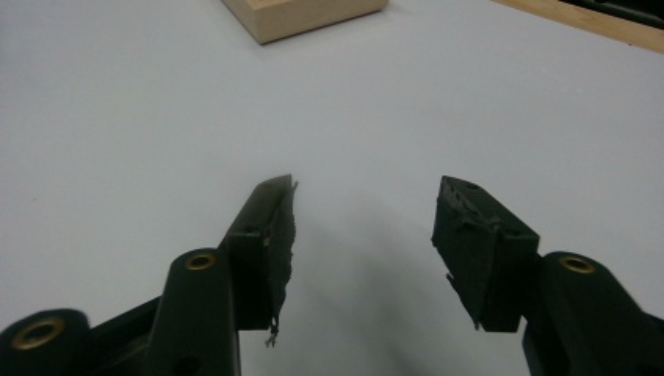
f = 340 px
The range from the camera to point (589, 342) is 5.0 centimetres.
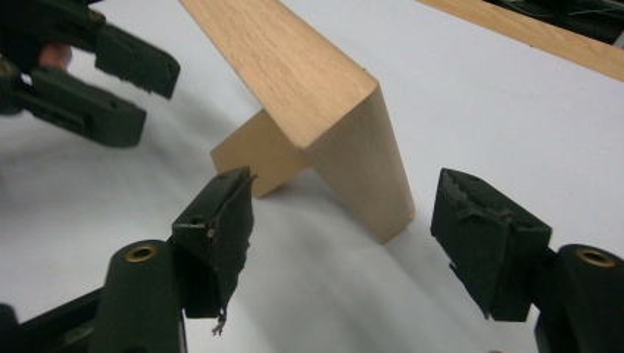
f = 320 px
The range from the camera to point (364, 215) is 14.2 centimetres.
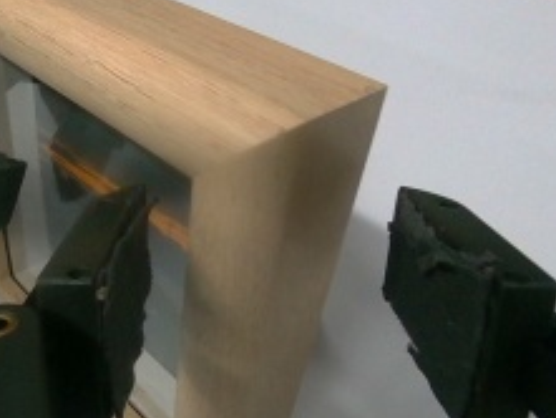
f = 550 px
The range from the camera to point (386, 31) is 28.4 centimetres.
